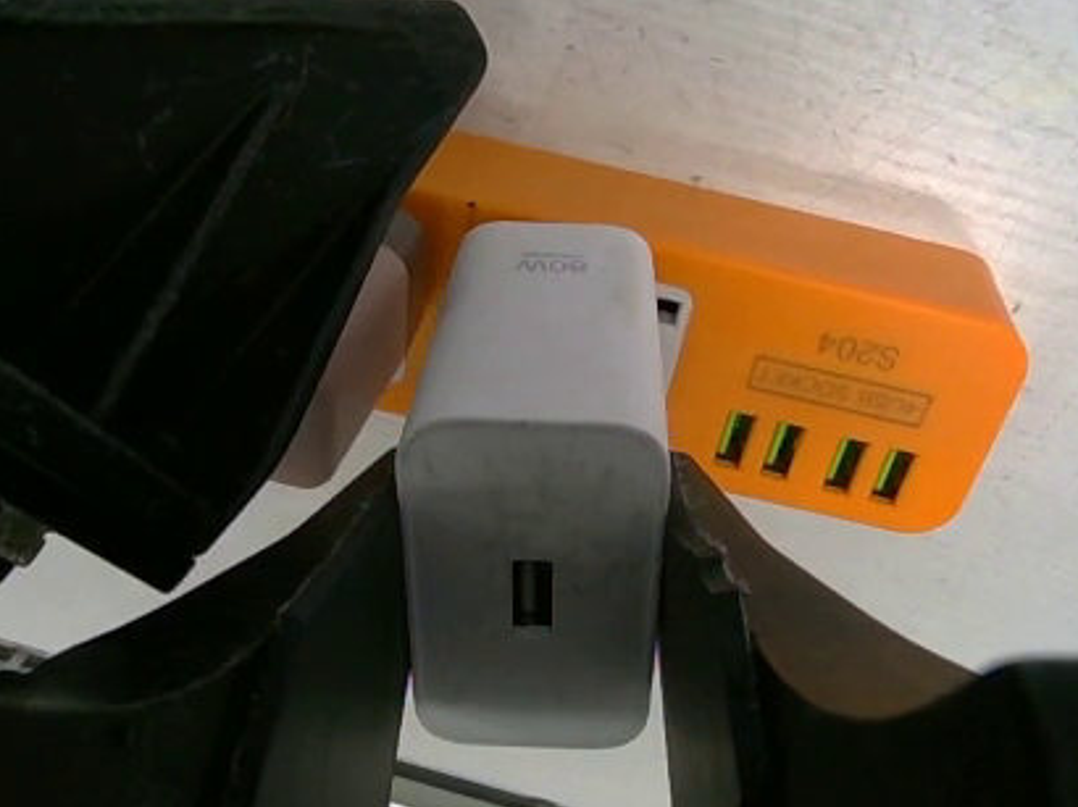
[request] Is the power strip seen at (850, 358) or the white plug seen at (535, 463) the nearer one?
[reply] The white plug
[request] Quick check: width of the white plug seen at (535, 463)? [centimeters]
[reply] About 3.1 cm
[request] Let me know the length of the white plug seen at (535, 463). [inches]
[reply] About 3.0 in
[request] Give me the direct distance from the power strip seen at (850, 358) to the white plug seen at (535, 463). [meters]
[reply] About 0.087 m
